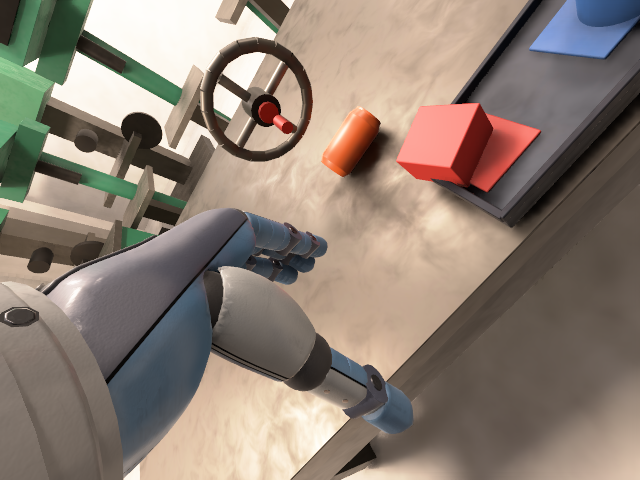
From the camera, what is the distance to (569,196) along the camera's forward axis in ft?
1.046

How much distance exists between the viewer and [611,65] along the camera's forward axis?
29.6 cm

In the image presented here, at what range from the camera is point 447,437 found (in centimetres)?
107.7

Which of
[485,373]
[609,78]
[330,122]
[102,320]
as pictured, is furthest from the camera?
[485,373]

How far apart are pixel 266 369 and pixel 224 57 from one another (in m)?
0.480

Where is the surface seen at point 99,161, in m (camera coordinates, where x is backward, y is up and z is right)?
(-4.445, 1.221, -3.429)

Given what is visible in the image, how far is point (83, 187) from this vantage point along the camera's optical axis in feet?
14.917

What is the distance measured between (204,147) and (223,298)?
13.560 ft

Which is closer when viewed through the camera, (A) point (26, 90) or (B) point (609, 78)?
(B) point (609, 78)

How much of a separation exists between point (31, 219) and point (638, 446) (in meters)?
6.030

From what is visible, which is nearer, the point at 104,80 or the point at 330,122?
the point at 330,122

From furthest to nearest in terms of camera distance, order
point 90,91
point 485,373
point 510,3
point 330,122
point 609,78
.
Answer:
point 90,91, point 485,373, point 330,122, point 510,3, point 609,78

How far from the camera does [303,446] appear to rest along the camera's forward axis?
477mm

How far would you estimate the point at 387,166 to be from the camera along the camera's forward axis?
1.675 feet

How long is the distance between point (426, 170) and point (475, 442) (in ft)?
3.654

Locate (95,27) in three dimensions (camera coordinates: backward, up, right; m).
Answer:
(-3.617, 2.689, -2.841)

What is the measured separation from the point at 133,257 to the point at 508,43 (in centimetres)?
50.2

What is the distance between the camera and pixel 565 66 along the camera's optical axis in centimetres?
32.6

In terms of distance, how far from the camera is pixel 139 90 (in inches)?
164.20

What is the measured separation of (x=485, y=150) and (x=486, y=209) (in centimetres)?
8.4

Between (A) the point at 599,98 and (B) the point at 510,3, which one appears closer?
(A) the point at 599,98

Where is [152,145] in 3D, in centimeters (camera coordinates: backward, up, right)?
(-302.4, 100.0, -177.2)

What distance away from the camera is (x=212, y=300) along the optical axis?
75 millimetres
